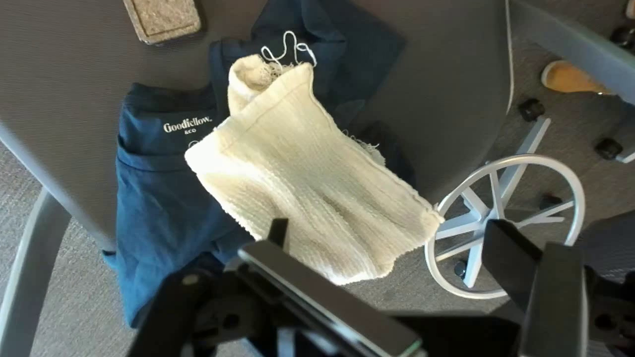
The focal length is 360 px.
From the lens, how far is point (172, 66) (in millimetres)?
303

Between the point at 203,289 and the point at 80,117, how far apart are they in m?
0.280

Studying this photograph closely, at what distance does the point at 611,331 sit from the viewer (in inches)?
4.46

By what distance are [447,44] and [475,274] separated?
108.7 cm

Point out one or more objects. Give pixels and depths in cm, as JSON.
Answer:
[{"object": "block", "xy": [163, 19], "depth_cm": 27.9}, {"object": "navy garment", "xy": [169, 198], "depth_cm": 31.5}]

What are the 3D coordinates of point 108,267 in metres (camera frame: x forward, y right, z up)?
(1.224, -0.709, -0.295)

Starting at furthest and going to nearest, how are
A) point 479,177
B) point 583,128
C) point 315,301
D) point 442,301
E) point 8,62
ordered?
point 442,301
point 583,128
point 479,177
point 8,62
point 315,301

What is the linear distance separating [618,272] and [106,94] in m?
0.418

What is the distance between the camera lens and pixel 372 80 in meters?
0.331

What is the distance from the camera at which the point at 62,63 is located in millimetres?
288

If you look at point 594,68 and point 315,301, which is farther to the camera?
point 594,68

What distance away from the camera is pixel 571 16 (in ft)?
3.648

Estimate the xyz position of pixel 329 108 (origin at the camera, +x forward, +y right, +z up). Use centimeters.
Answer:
(33.2, 0.9, 6.5)

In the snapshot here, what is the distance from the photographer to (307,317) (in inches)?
3.36

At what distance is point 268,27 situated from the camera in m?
0.299

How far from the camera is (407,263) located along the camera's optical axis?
140.6cm

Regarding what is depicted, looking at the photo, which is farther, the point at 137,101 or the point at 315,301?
the point at 137,101

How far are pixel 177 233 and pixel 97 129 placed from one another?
113mm
